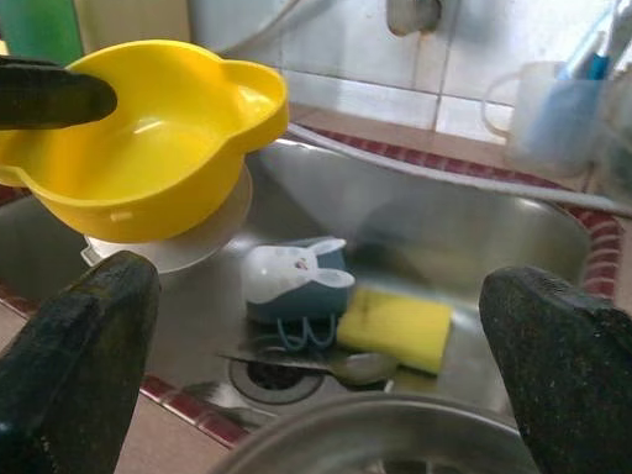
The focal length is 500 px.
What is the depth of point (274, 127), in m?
0.229
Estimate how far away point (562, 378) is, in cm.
7.3
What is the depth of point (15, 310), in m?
0.266
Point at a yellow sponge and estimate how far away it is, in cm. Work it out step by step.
Position in the image: (403, 326)
Edge pixels: (343, 315), (445, 340)
Size in the image = sqrt((445 - 343)^2 + (340 - 315)^2) = 105 px
Physical size: about 9.4 cm
Depth = focal length * physical size / size in the image = 500 * 9.4 / 105 = 44.8 cm
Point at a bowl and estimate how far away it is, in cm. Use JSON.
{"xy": [138, 174], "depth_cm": 27.2}
